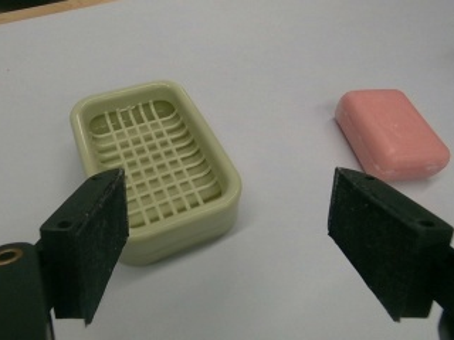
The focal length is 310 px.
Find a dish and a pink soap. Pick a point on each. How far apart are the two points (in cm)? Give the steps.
Dish: at (155, 166), depth ≈ 20.7 cm
Pink soap: at (390, 132), depth ≈ 22.1 cm
Gap across the image ≈ 17.0 cm
Depth gap = 22.1 - 20.7 = 1.4 cm
Distance = sqrt(gap across the image^2 + depth gap^2) = sqrt(17.0^2 + 1.4^2) = 17.1 cm
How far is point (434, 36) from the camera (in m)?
0.36
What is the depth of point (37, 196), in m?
0.21
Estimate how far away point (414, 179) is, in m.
0.23
